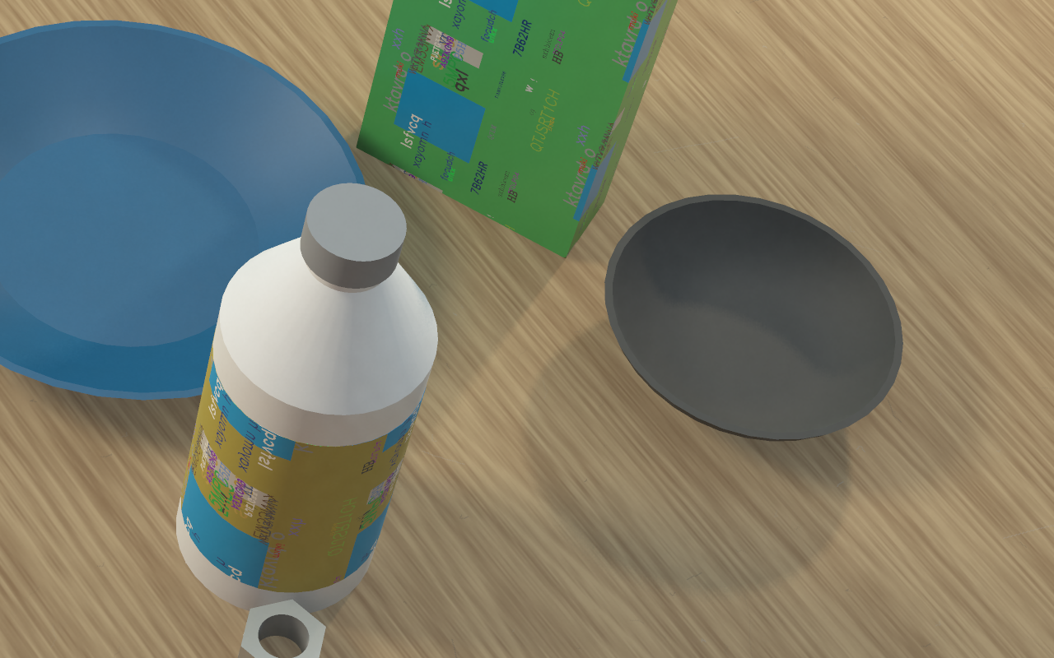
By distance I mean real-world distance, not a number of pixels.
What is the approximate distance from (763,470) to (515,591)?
0.11 m

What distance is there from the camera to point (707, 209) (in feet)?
3.48

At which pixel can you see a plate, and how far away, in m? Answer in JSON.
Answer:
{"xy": [142, 197], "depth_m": 1.029}

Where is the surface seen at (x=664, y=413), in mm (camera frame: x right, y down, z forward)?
(50, 31, 1025)

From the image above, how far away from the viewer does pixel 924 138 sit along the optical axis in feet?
3.74

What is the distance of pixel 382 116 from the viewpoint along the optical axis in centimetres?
105.2

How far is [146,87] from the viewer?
105.1 cm

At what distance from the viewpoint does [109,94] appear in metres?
1.05

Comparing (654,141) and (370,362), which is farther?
(654,141)

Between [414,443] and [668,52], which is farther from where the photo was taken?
[668,52]

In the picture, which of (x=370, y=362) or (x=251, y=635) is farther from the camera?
(x=251, y=635)

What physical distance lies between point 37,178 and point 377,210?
23.4 cm

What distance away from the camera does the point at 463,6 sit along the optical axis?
0.99m

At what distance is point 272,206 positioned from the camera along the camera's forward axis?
103.5cm

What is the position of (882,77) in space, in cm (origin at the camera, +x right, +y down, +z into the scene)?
(14.7, -10.4, 115.8)

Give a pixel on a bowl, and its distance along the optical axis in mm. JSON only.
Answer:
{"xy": [753, 317], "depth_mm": 1057}

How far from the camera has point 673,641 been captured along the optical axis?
0.96 meters

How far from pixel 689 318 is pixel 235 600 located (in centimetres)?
21.8

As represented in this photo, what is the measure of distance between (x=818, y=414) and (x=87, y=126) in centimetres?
29.1
